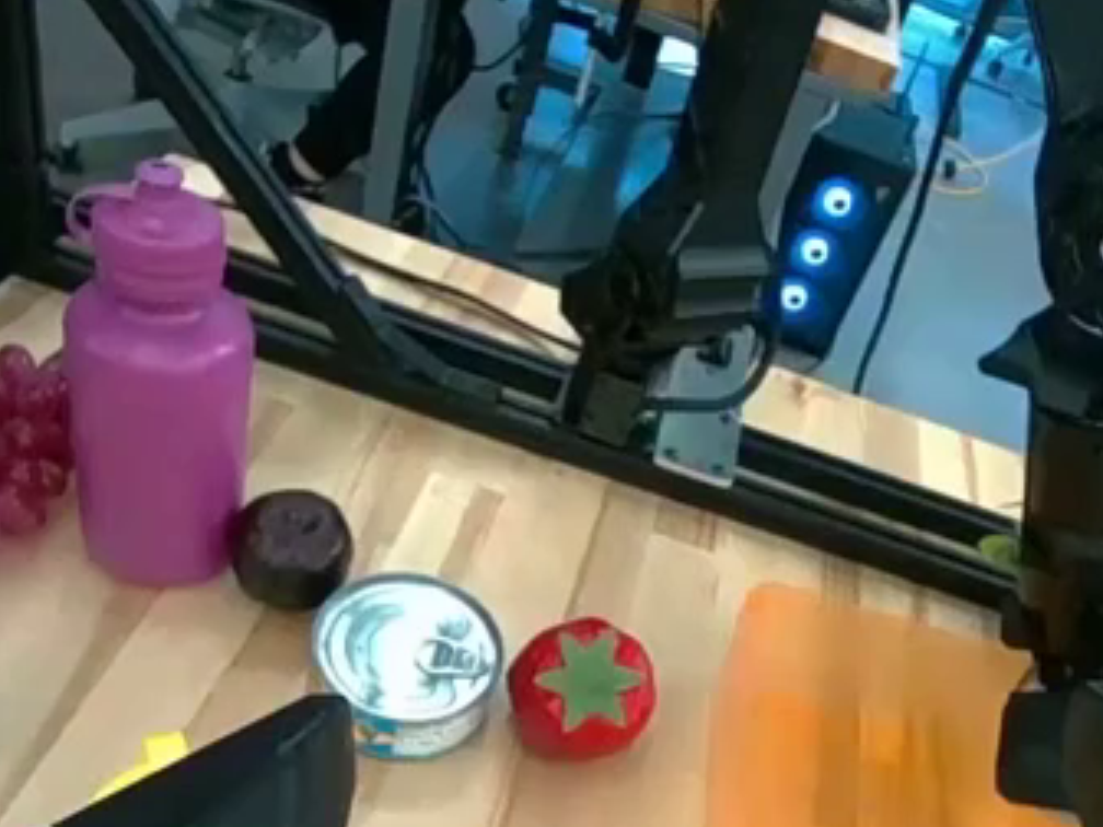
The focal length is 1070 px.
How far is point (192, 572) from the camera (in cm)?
50.0
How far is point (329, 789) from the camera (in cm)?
9.9
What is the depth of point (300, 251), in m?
0.582
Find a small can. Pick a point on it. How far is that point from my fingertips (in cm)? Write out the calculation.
Where the fingertips would meet: at (738, 748), depth: about 10.9 cm
Small can: at (402, 635), depth: about 48.1 cm
Forward = object depth - fingertip depth = 48.1 - 10.9 = 37.2 cm
Right of the fingertips: about -11.5 cm
Down from the fingertips: about 1.3 cm
Distance = sqrt(forward^2 + right^2 + down^2) = sqrt(37.2^2 + (-11.5)^2 + 1.3^2) = 39.0 cm
